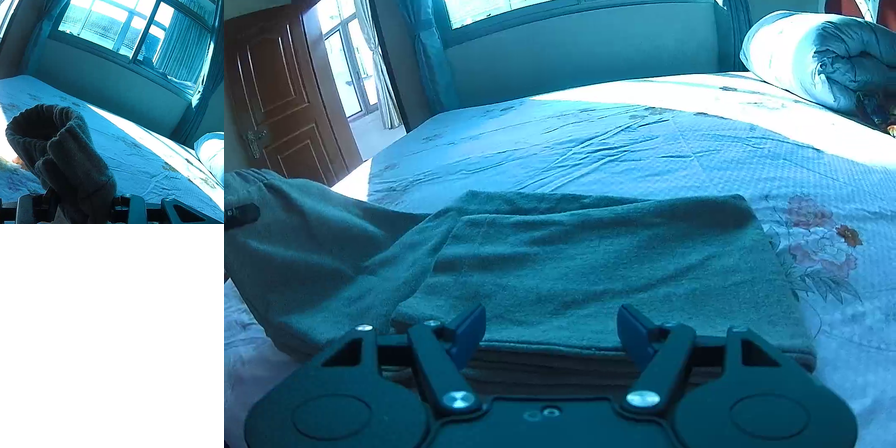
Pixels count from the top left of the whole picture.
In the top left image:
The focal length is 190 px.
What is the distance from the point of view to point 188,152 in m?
1.32

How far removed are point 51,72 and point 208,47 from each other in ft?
5.51

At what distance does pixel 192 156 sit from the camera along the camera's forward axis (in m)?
1.25

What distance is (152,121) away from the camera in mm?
1898

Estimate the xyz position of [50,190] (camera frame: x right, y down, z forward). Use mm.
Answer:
(-37, 48, 105)

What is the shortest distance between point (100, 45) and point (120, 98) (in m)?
0.56

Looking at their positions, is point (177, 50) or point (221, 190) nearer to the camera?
point (221, 190)

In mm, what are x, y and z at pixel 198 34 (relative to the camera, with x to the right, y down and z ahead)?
(1300, -1181, 2438)

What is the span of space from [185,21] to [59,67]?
198.1 cm

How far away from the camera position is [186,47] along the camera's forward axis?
8.369 ft

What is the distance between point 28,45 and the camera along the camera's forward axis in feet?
4.78

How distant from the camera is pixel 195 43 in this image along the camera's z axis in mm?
2501

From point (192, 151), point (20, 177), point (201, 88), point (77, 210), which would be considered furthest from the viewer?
point (201, 88)

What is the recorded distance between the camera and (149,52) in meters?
2.56

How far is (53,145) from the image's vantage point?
11.1cm

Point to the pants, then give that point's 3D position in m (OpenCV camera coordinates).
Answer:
[71, 164], at (-0.024, 0.032, 0.110)

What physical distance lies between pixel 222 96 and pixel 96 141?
5.885 feet

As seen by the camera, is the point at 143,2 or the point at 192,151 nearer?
the point at 192,151
